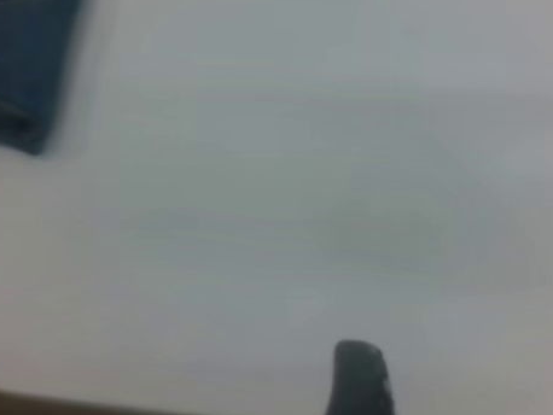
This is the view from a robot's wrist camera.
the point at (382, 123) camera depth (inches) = 19
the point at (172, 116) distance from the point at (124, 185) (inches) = 2
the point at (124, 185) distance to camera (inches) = 19
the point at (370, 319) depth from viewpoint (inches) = 17
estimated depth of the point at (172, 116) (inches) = 19
